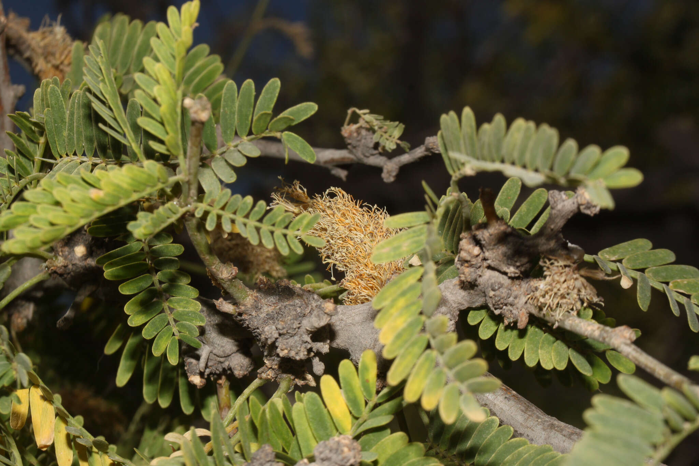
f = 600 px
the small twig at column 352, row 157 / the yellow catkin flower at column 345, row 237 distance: 3.7 centimetres.
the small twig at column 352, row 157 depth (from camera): 13.0 centimetres.
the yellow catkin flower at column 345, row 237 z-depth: 9.7 centimetres.
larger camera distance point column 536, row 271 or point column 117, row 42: Point column 117, row 42.
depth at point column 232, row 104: 8.4 centimetres.
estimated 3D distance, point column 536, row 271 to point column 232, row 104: 4.8 centimetres.
